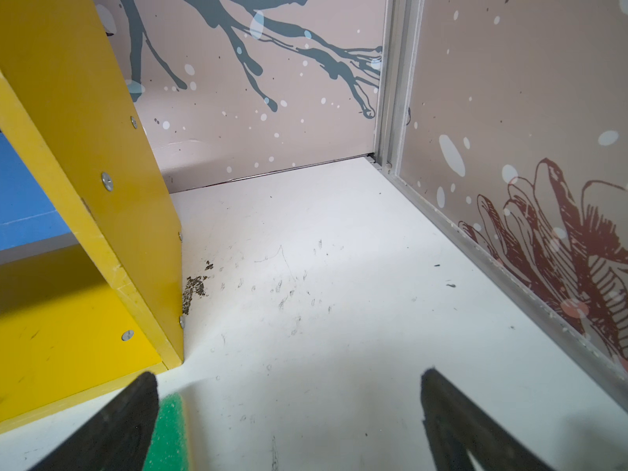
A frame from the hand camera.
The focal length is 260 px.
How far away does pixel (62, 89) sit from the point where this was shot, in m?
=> 0.121
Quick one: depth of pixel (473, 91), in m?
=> 0.319
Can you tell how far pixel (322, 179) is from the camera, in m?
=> 0.427
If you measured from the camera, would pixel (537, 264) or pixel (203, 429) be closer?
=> pixel (203, 429)
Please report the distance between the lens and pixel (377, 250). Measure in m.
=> 0.301
